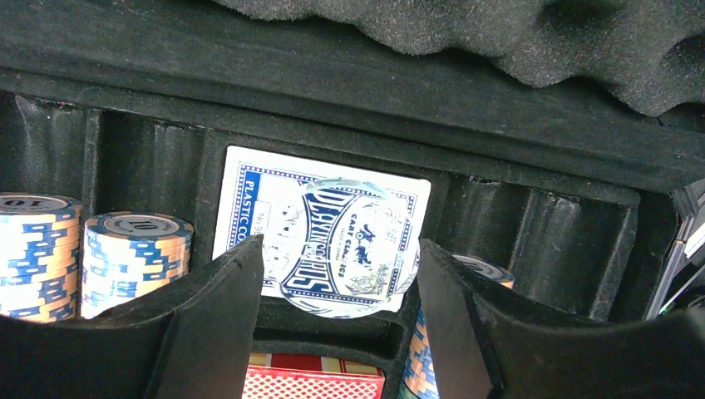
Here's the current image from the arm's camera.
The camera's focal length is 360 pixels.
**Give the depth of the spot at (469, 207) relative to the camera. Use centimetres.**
18.8 centimetres

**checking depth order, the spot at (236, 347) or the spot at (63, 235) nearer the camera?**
the spot at (236, 347)

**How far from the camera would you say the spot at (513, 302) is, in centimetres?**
8.1 centimetres

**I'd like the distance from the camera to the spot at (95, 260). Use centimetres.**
13.3 centimetres

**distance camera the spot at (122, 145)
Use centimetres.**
14.8 centimetres

